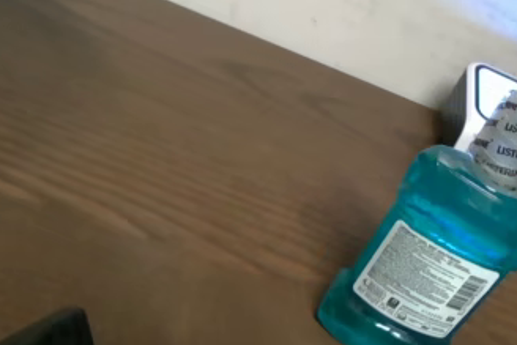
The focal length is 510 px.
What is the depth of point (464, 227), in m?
0.242
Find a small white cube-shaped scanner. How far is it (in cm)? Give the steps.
Position in the image: (484, 85)
Edges: (441, 136), (500, 71)
Span in pixels = sqrt((500 - 441)^2 + (136 - 71)^2) = 88 px
Actual span: about 9.6 cm
Distance from the camera = focal length * actual span / span in pixels = 510 * 9.6 / 88 = 55.6 cm
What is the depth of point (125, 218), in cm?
31.0
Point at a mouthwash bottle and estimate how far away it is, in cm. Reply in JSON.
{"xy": [461, 232], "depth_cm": 24.3}
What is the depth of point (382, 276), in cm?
26.9
